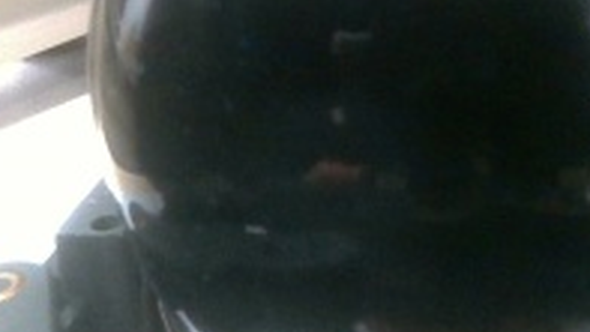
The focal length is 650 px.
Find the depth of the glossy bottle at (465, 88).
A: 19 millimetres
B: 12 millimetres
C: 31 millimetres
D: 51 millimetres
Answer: D
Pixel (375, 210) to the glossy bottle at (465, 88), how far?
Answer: 13 millimetres
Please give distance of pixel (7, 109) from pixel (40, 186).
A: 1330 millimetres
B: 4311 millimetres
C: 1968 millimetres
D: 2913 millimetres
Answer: A
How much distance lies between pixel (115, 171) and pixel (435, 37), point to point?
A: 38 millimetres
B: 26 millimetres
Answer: A
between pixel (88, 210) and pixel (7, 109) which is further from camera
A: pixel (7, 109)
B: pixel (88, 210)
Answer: A
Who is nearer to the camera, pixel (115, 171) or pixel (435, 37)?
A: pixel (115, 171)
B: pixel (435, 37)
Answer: B
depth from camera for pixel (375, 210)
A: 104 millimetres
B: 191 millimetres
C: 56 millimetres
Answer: C
